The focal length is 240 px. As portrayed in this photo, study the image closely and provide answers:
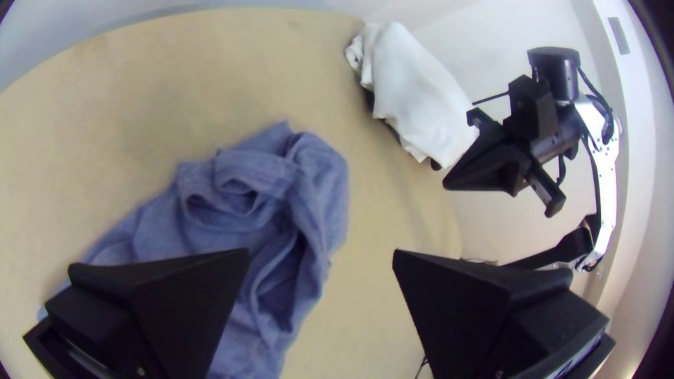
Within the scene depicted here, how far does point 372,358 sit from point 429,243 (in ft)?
0.95

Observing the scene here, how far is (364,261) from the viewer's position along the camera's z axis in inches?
13.03

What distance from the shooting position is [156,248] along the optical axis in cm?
14.8

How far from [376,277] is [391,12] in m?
0.97

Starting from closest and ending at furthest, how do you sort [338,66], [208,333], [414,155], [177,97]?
1. [208,333]
2. [177,97]
3. [338,66]
4. [414,155]

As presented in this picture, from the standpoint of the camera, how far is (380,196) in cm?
38.6

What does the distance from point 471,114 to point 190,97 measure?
12.44 inches

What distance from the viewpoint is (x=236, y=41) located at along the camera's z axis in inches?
9.65

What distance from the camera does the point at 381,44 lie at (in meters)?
0.35

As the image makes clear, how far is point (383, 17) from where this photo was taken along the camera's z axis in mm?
777

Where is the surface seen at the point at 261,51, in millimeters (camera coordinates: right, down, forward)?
(-76, -185, 269)

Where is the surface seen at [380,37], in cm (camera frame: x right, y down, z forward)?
(10.8, -27.9, 35.6)

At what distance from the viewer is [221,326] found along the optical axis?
7.2 centimetres

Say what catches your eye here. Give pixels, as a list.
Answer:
- rumpled shirt [245,175]

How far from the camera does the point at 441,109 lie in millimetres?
383

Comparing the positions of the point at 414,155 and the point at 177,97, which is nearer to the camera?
the point at 177,97

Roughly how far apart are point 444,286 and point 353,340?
0.28 meters

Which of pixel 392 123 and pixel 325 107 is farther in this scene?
pixel 392 123
